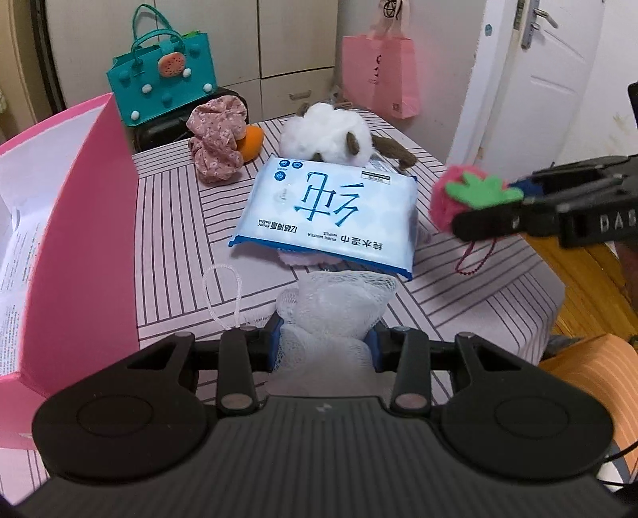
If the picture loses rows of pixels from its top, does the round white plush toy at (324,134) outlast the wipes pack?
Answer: no
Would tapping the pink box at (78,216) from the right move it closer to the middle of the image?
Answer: no
